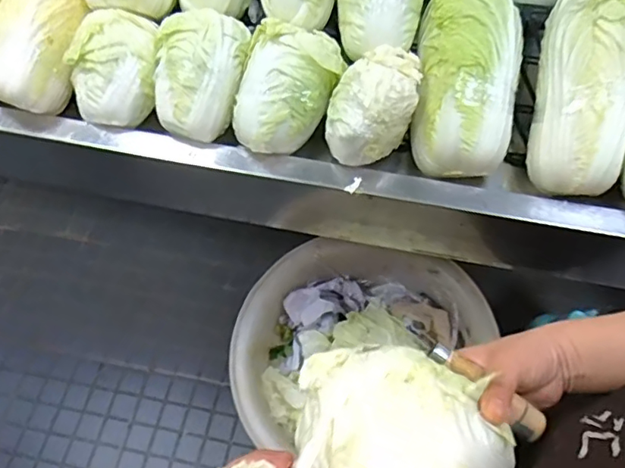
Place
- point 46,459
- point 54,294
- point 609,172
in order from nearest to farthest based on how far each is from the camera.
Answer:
point 609,172 → point 46,459 → point 54,294

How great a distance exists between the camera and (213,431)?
51.53 inches

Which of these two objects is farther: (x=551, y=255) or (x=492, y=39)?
(x=551, y=255)

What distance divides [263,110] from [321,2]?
0.476 ft

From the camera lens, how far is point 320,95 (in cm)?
62.8

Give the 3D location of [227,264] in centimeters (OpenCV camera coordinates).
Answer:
(-22.5, 8.2, 147.7)

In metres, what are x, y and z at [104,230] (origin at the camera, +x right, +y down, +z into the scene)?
(-0.557, -0.009, 1.505)

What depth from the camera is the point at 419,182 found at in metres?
0.628

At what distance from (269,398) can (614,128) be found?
2.391ft

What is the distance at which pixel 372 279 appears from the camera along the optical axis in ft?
3.738

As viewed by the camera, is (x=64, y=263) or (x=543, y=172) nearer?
(x=543, y=172)

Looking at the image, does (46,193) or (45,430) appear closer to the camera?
(45,430)

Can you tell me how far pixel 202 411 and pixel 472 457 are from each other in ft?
3.630

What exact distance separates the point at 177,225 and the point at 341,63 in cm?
100.2

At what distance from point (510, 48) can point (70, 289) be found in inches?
48.70

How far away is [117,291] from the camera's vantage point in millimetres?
1448

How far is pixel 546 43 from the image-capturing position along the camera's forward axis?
23.56 inches

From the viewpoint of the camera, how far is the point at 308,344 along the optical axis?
3.449ft

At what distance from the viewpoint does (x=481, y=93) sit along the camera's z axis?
57.9cm

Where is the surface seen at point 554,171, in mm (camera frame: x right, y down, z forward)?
(263, -68, 574)

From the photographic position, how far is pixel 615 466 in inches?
11.85

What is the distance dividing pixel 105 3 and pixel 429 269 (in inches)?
26.55

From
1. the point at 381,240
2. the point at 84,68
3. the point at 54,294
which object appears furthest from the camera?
the point at 54,294
